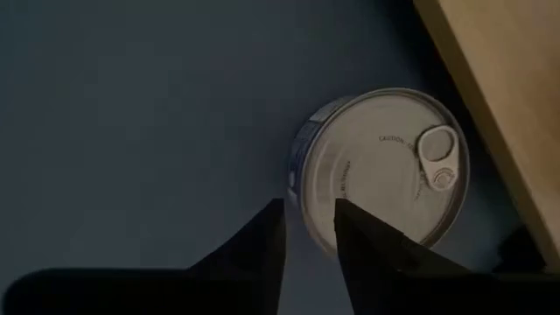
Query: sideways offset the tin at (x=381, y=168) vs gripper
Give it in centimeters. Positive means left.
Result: -3.5
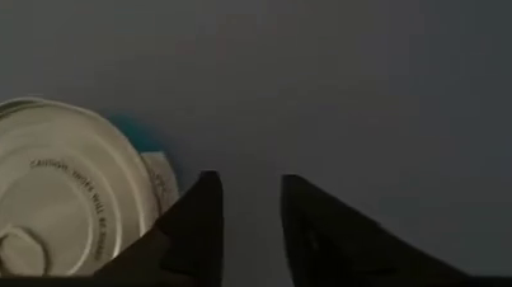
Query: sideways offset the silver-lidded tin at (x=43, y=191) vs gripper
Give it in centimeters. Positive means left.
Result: +5.9
